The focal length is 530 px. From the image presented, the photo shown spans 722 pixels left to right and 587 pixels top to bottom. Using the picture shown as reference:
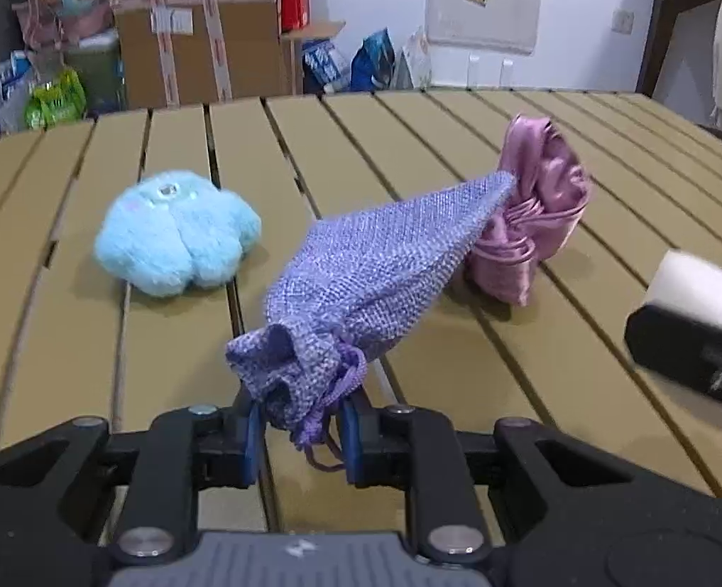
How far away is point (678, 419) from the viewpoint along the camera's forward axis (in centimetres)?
21.4

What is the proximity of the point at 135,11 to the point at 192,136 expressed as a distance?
1.183 m

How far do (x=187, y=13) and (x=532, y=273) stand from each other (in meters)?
1.394

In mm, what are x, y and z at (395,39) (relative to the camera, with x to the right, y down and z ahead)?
(151, -964, 1868)

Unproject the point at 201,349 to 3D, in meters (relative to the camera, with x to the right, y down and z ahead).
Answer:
(-0.074, 0.027, 0.242)

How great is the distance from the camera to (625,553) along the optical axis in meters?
0.056

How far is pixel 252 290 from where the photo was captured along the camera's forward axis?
278 millimetres

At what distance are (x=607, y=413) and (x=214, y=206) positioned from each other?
0.742 feet

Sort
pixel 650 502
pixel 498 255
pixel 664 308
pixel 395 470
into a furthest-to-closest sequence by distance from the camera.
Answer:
pixel 498 255
pixel 664 308
pixel 395 470
pixel 650 502

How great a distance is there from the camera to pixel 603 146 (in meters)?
0.475

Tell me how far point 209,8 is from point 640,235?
135.4 cm

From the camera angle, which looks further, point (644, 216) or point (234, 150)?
point (234, 150)

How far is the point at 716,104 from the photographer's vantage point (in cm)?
97.4

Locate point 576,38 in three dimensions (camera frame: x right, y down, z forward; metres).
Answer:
(0.883, -0.982, 1.811)

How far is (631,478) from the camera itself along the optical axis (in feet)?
0.241

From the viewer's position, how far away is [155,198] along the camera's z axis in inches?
10.89

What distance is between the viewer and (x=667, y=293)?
0.135 metres

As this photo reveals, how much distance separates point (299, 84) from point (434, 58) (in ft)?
1.945

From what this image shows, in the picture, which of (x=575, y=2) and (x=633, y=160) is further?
(x=575, y=2)

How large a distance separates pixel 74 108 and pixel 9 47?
0.461 m

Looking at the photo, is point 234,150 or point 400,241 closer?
point 400,241

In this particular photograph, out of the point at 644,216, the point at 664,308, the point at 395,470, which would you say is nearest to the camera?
the point at 395,470

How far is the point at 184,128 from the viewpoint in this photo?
1.516ft
